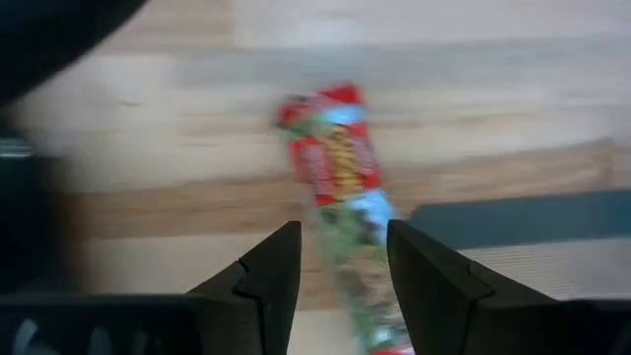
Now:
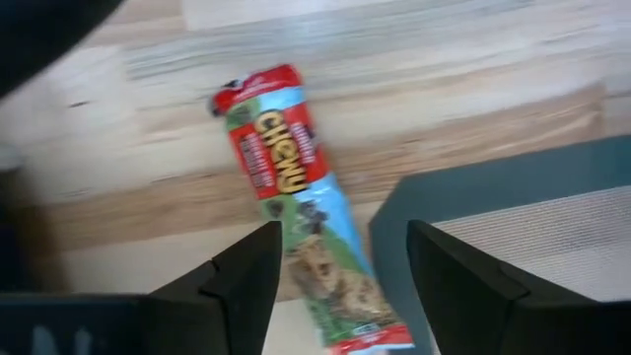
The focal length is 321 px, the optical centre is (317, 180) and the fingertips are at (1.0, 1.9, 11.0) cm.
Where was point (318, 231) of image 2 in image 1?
[368, 241]
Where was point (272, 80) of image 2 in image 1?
[336, 99]
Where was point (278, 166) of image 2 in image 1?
[338, 176]
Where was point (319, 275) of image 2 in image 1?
[368, 284]
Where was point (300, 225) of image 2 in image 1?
[352, 234]
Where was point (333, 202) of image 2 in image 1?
[383, 216]
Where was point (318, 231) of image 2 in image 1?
[368, 241]
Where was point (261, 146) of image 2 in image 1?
[325, 156]
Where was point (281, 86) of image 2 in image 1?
[347, 104]
